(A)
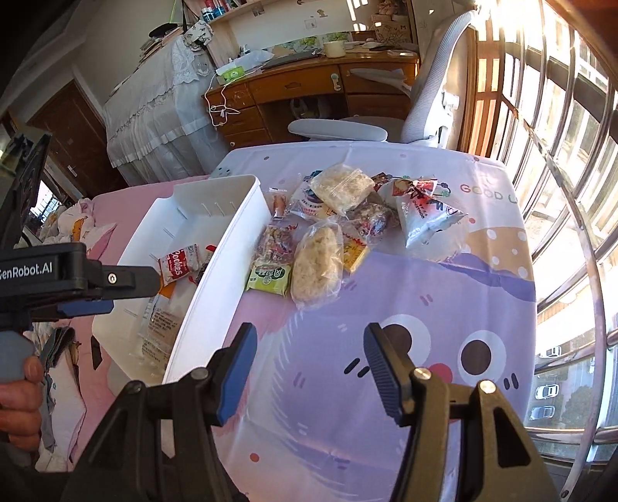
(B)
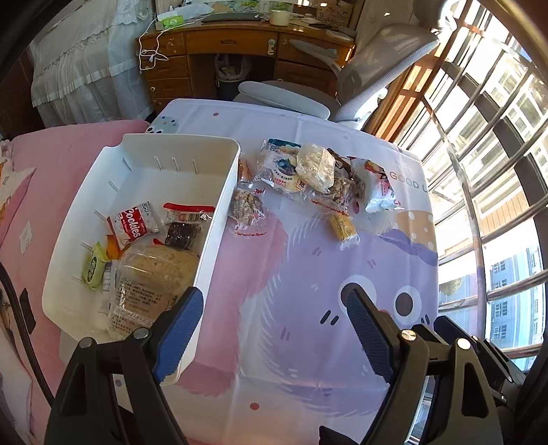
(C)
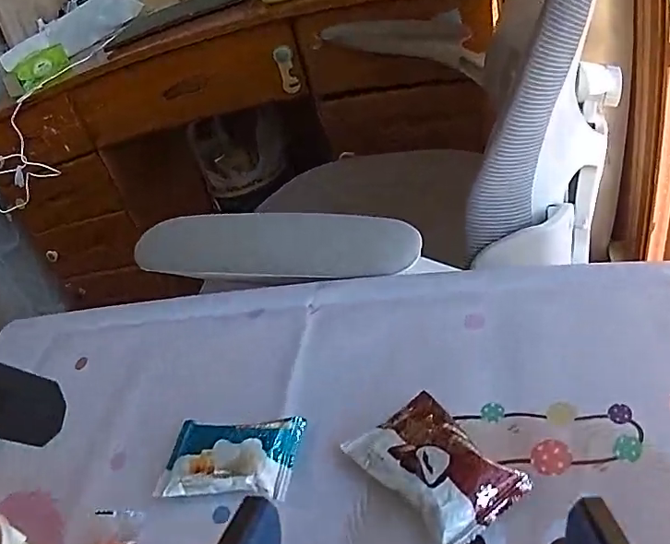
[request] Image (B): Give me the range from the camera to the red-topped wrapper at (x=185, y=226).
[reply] That's 11.6in.
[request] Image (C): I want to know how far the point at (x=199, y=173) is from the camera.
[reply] Looks like 59.8in.
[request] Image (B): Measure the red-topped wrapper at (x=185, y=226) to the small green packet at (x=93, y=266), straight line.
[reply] About 6.7in apart.
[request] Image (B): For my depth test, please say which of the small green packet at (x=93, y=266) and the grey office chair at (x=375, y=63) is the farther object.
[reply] It's the grey office chair.
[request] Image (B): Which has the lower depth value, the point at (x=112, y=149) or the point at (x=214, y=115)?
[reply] The point at (x=112, y=149) is in front.
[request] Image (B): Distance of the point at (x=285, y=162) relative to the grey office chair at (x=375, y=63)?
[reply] It's about 22.4in.
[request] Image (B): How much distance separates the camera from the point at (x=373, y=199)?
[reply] I'd estimate 12.1in.
